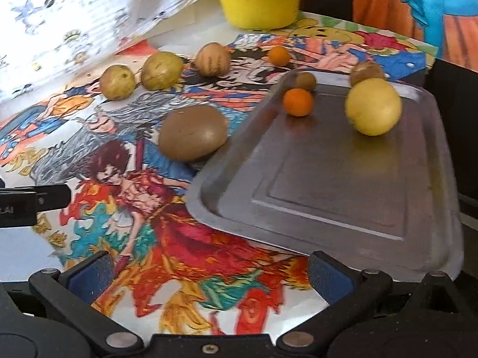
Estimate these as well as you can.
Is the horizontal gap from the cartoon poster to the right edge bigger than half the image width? Yes.
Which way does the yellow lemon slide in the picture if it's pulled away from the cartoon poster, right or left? Right.
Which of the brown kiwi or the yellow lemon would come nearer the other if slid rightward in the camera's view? The brown kiwi.
